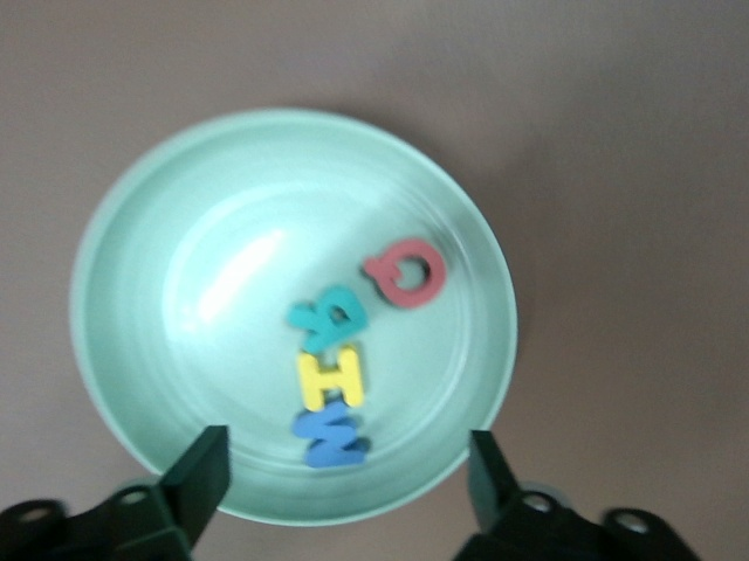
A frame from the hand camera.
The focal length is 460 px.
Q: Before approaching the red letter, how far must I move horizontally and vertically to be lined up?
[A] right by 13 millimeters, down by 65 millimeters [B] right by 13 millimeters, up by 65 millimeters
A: [B] right by 13 millimeters, up by 65 millimeters
